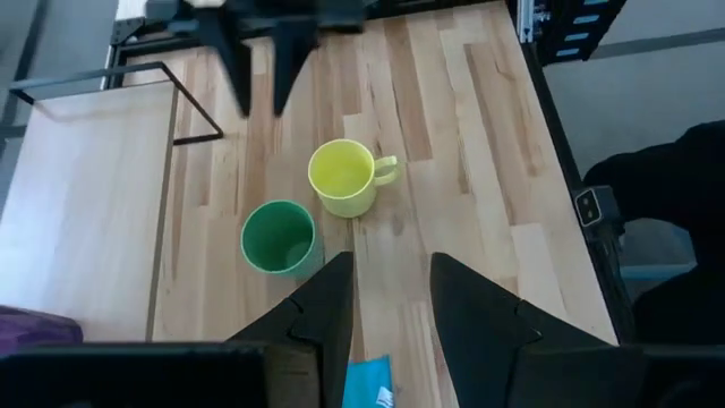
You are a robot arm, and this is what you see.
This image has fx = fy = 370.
| the point at (117, 105) distance to camera (mm) | 472 |
| the point at (266, 232) distance to camera (mm) | 459 |
| the point at (530, 110) distance to camera (mm) | 585 |
| the point at (472, 346) distance to camera (mm) | 76 |
| the point at (386, 62) distance to camera (mm) | 647 |
| the point at (665, 67) distance to camera (mm) | 1666 |
| the point at (41, 214) range from camera (mm) | 421 |
